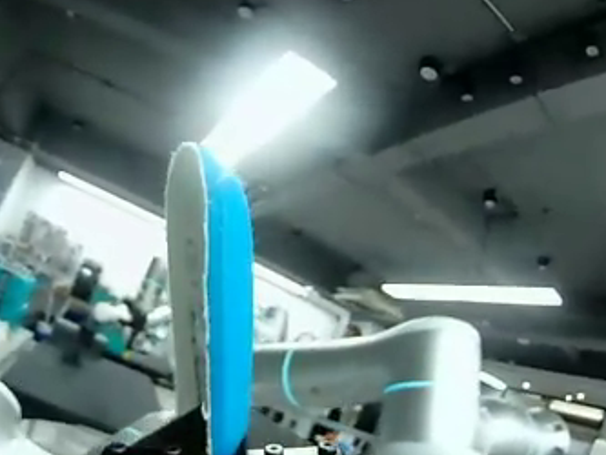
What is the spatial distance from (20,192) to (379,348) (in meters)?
5.02

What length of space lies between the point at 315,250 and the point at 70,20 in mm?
3807

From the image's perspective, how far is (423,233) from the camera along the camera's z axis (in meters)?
3.75

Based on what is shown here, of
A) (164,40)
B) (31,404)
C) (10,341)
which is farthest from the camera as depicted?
(164,40)

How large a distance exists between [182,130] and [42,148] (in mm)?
2101

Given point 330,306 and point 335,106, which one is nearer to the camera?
point 335,106

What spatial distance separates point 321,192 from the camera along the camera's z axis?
144.71 inches

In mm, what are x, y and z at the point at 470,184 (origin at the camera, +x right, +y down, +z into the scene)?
(1454, -393, 3096)

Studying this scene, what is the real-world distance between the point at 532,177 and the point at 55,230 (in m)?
4.96

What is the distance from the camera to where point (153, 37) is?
253.8 centimetres

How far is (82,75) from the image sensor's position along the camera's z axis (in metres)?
3.09

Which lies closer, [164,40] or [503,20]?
[503,20]

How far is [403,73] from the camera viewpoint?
233.4 cm

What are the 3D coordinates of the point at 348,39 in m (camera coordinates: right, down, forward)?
(0.335, -1.191, 2.237)

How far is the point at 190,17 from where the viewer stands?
2.34 m

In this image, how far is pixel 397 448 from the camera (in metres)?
0.38

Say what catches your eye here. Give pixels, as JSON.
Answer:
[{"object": "insole", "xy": [213, 355]}]

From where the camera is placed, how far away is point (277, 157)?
3.58 metres
